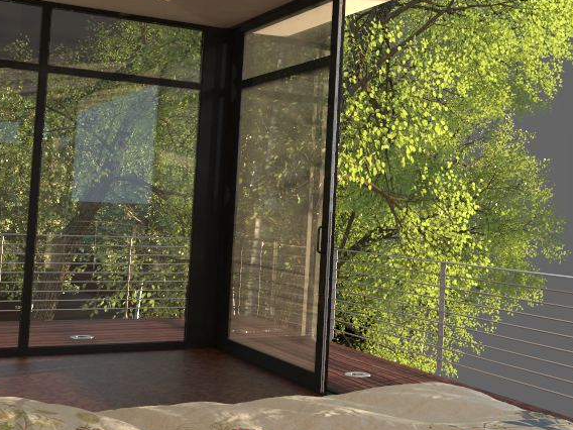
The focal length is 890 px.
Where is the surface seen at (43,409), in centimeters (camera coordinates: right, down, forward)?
(-48, 39, 192)

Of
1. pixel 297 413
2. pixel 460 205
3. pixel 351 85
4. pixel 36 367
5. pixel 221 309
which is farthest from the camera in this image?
pixel 351 85

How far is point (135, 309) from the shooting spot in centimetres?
689

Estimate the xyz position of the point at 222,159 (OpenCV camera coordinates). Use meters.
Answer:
(-0.49, -0.43, 7.12)

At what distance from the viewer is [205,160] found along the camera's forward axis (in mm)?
7066

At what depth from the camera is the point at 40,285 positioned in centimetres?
662

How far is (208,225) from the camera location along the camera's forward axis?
7.09 m

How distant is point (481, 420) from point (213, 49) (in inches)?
208

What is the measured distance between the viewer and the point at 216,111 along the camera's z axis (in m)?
7.09

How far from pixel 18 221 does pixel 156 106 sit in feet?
4.16

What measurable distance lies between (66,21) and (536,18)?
635 cm

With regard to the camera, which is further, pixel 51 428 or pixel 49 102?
pixel 49 102

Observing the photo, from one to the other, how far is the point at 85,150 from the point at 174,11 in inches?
48.1

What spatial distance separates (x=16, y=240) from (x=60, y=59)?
131 cm

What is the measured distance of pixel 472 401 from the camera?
2377 mm

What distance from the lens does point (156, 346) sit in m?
6.96

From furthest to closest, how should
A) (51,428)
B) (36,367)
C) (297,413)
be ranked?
(36,367) > (297,413) > (51,428)

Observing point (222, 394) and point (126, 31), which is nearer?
point (222, 394)

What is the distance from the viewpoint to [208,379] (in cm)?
585

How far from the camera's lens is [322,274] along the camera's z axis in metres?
5.45

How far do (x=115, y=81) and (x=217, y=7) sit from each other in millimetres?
1113

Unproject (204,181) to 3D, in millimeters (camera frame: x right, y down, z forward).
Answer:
(-624, -266, 7066)
